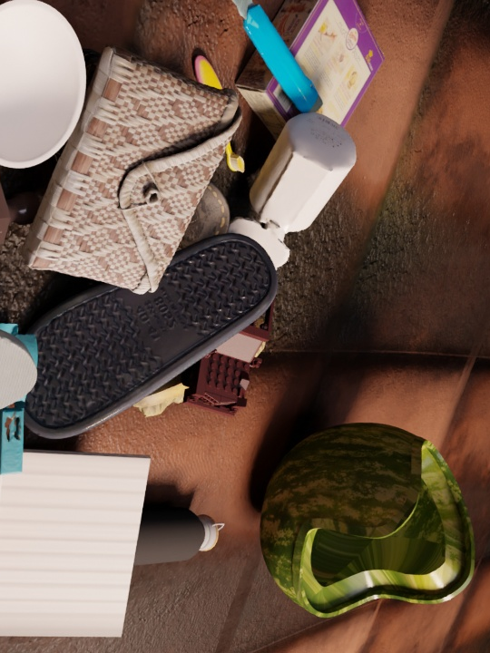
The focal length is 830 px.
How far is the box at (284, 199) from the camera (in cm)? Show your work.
Edges: (335, 122), (253, 239)
Physical size across the view ≈ 14.6 cm
Apparent size = sqrt((335 - 253)^2 + (239 - 122)^2) = 143 px
Depth = focal length * physical size / apparent size = 830 * 14.6 / 143 = 84.7 cm
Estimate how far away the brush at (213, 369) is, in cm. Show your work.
Edges: (135, 408), (268, 317)
Physical size across the view ≈ 17.1 cm
Apparent size = sqrt((268 - 135)^2 + (408 - 317)^2) = 161 px
Depth = focal length * physical size / apparent size = 830 * 17.1 / 161 = 88.2 cm
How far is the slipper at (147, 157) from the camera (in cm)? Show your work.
Edges: (127, 54), (42, 262)
Physical size across the view ≈ 19.6 cm
Apparent size = sqrt((127 - 42)^2 + (262 - 54)^2) = 225 px
Depth = focal length * physical size / apparent size = 830 * 19.6 / 225 = 72.3 cm
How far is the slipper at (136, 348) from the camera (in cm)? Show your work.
Edges: (25, 405), (274, 264)
Physical size across the view ≈ 26.3 cm
Apparent size = sqrt((274 - 25)^2 + (405 - 264)^2) = 286 px
Depth = focal length * physical size / apparent size = 830 * 26.3 / 286 = 76.3 cm
